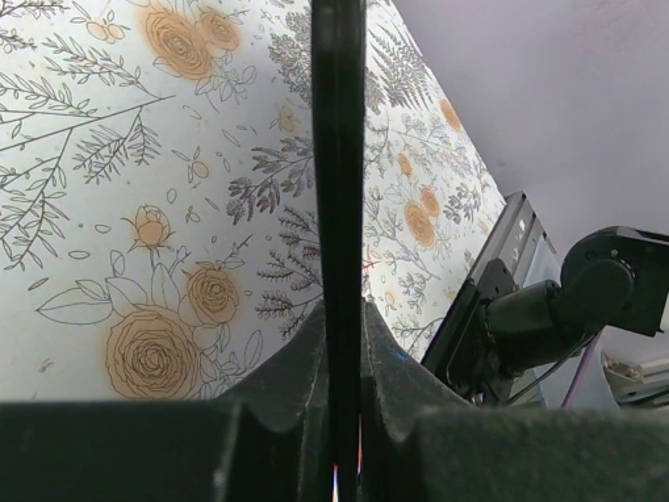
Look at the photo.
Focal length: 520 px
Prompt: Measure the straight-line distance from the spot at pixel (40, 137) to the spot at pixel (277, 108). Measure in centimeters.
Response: ~15.4 centimeters

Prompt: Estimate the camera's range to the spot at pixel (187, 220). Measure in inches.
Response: ~9.3 inches

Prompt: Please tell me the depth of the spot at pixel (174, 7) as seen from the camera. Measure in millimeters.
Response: ~286 millimeters

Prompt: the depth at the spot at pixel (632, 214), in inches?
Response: ~24.0 inches

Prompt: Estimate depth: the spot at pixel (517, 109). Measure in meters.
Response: ~0.612 meters

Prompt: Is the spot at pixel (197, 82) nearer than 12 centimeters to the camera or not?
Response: no

